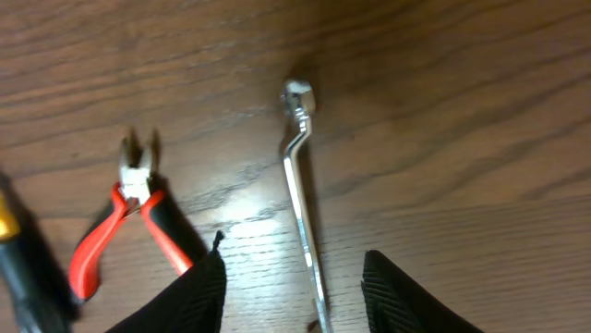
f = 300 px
### Would you say the pliers is less than 20 cm from the gripper's fingertips?
yes

### What's the vertical misalignment between the gripper heading and the wrench, seen in the wrist cam? Reply in plain English.
From the hand camera's perspective, the wrench is offset from the gripper centerline by 4.2 cm up.

### Along the direction of approach, how far does the wrench lie ahead of the tips? Reply in plain English.
Measured along the approach axis, the fingertips are short of the wrench by 6.0 cm.

